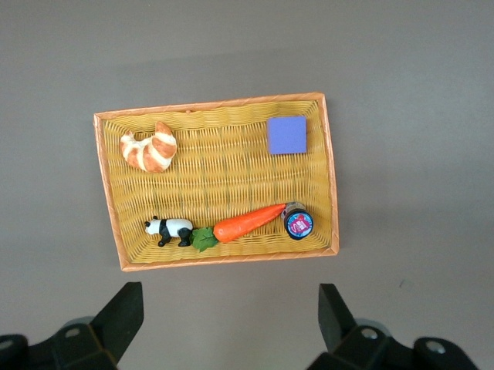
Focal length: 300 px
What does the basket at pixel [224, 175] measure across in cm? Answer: 27.7
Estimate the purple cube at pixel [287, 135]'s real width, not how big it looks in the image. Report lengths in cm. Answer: 6.4
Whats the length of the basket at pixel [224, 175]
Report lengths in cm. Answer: 39.5
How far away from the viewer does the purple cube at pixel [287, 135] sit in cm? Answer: 50.0
